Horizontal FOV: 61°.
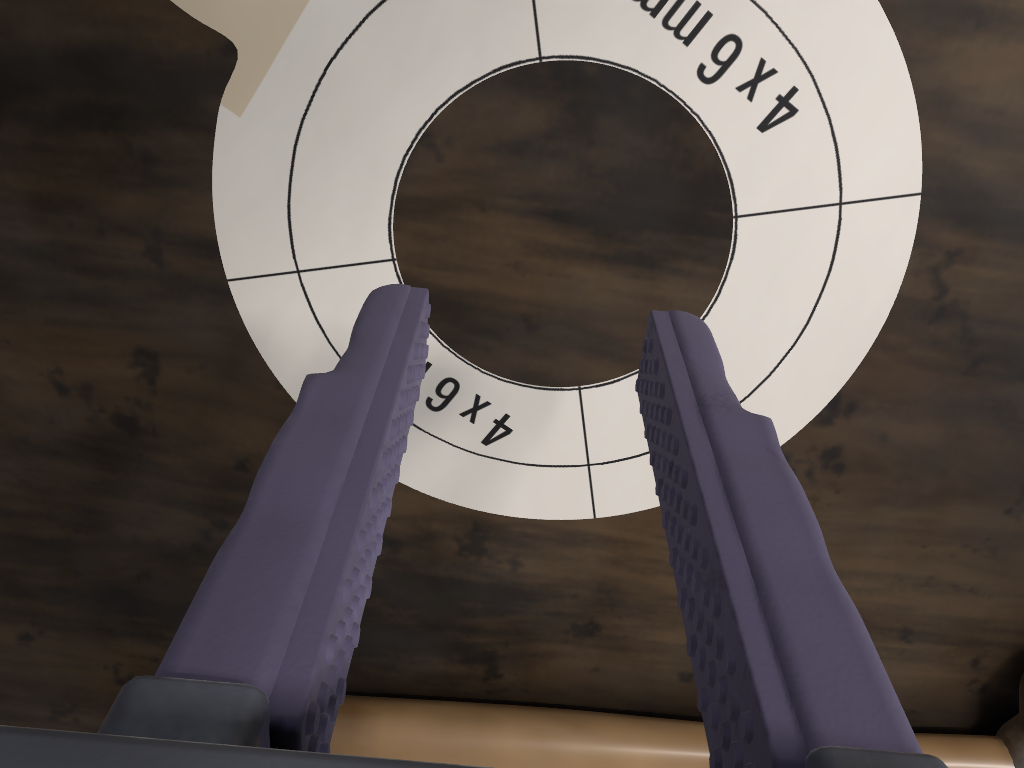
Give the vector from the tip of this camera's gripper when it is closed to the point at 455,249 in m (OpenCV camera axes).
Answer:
(-0.019, -0.025, 0.055)

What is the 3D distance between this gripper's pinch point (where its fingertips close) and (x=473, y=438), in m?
0.086

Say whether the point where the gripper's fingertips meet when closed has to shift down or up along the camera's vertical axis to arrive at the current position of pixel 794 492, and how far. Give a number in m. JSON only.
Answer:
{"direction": "down", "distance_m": 0.023}

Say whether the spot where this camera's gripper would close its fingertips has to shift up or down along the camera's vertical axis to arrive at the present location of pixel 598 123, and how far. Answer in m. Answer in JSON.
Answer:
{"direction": "up", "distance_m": 0.053}

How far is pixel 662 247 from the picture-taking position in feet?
0.724

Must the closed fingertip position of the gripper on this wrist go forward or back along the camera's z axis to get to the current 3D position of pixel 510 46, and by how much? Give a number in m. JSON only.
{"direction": "forward", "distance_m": 0.031}

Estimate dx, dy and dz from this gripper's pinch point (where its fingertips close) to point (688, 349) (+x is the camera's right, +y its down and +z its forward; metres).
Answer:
(0.025, 0.003, -0.020)

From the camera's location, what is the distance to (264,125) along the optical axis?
20.9cm

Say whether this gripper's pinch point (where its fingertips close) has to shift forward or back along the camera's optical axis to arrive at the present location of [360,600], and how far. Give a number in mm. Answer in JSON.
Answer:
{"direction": "back", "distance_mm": 64}

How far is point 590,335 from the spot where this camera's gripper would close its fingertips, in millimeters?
67

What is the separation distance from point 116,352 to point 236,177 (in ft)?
0.207

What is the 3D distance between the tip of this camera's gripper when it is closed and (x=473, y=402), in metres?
0.078

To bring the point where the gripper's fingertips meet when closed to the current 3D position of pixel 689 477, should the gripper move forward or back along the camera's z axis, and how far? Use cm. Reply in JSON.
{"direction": "back", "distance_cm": 4.9}

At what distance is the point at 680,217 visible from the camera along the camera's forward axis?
21.7cm

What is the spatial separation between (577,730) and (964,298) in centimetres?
17.3

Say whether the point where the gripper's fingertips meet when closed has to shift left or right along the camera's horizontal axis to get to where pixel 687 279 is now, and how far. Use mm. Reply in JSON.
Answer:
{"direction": "right", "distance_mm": 41}

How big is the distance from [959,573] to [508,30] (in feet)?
0.677

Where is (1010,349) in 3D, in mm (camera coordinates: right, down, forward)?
(132, -9, 231)

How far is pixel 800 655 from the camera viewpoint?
0.087 metres

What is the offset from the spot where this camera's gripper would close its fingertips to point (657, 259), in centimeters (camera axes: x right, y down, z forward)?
(3.2, -2.3, 5.4)
